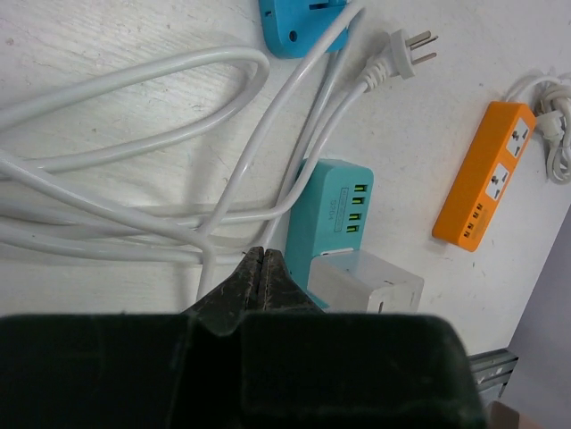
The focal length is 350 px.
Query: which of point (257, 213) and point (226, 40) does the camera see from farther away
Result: point (257, 213)
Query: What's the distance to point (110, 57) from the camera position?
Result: 17 centimetres
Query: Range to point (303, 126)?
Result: 25 centimetres
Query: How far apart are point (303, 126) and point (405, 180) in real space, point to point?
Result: 13 centimetres
